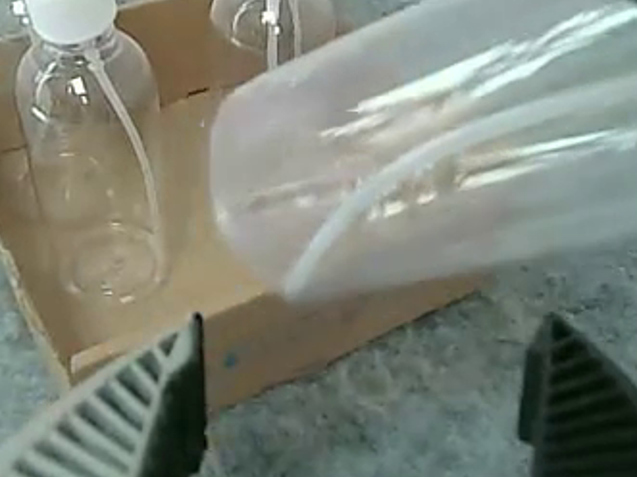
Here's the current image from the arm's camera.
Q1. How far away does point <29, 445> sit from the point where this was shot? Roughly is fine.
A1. Around 10 cm.

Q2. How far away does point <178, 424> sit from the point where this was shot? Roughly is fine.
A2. Around 11 cm.

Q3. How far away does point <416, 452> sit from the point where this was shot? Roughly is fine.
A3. Around 25 cm.

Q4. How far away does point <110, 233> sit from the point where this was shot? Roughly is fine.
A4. Around 30 cm.

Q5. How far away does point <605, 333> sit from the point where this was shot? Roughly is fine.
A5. Around 28 cm.

